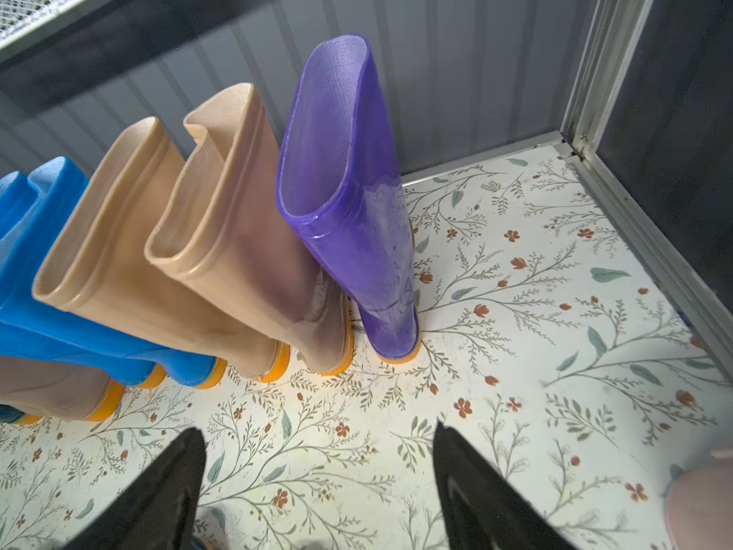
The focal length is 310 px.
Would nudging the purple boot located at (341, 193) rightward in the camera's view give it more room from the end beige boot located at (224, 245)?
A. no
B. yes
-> B
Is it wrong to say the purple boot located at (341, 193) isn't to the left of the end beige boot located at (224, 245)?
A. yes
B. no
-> B
